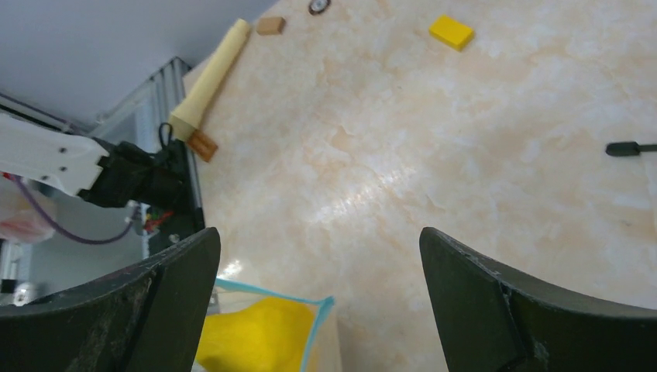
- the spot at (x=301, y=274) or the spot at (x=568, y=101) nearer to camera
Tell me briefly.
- The spot at (x=568, y=101) is the nearer one.
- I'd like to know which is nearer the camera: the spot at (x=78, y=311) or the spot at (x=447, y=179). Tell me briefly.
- It's the spot at (x=78, y=311).
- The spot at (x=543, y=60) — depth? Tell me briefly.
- Approximately 34.9 cm.
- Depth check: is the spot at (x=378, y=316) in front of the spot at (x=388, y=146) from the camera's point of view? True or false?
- true
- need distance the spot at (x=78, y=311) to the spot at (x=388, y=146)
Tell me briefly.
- Roughly 36.7 cm.
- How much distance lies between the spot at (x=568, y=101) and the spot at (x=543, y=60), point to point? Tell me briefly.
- ~5.4 cm
